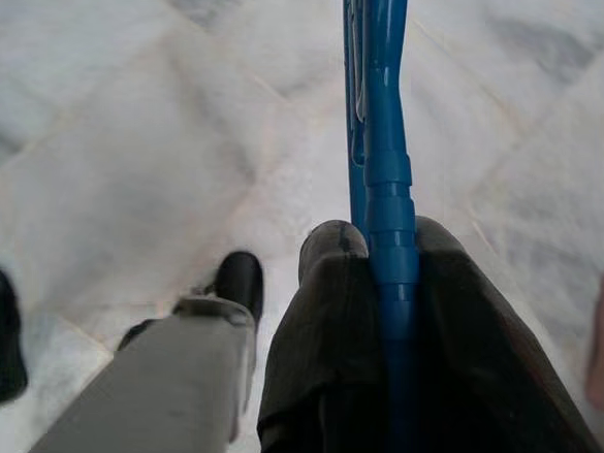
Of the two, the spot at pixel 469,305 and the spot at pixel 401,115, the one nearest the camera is the spot at pixel 469,305.
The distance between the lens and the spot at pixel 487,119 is 68 centimetres.
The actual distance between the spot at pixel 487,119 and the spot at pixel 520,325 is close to 70 centimetres.
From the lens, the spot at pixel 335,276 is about 7 centimetres away.
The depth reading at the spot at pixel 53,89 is 60 centimetres.
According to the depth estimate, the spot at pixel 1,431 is 61 centimetres from the camera.
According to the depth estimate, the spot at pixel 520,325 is 6 centimetres from the camera.
